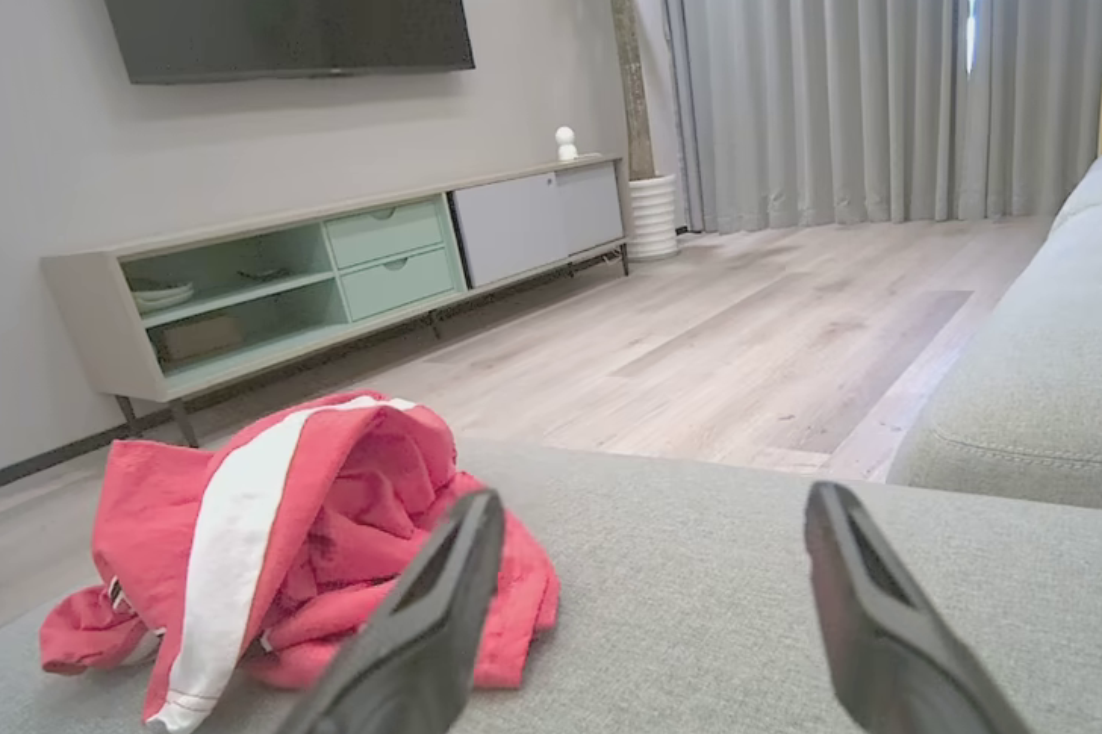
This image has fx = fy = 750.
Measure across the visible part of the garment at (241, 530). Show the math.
True size ≈ 17.5 cm
Edge pixels: (127, 663), (360, 393)
Size in pixels = √((360 − 127)² + (663 − 393)²) = 357 px
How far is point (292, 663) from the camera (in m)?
0.320
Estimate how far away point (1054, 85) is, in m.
2.972
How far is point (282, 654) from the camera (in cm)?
32.7
